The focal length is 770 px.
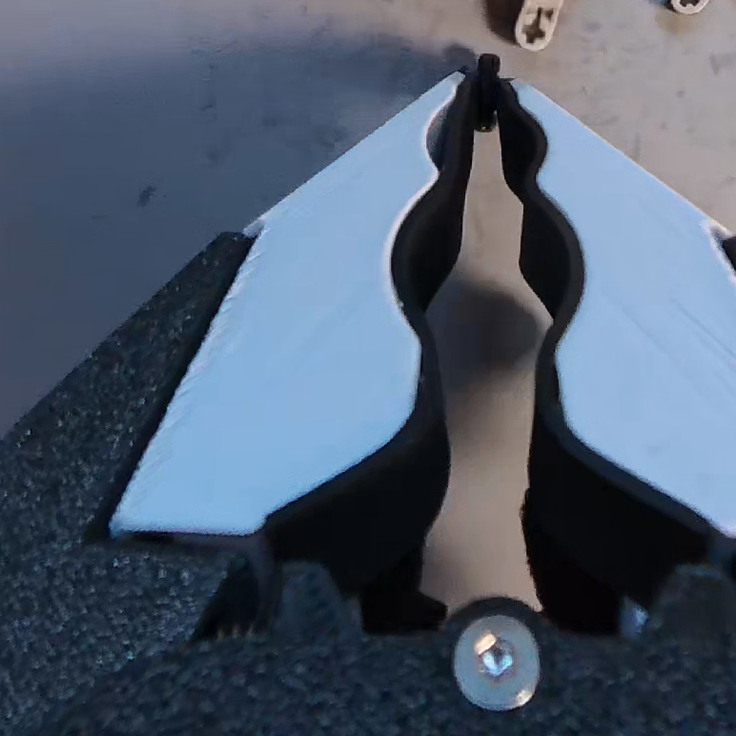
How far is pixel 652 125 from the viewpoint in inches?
5.72

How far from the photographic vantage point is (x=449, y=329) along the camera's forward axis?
152mm

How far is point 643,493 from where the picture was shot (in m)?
0.069

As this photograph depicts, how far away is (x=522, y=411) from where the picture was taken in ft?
0.501

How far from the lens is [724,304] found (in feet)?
0.269

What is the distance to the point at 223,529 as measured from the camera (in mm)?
72

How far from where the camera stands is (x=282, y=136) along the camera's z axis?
0.150 m

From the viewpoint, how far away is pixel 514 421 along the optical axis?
0.502 ft
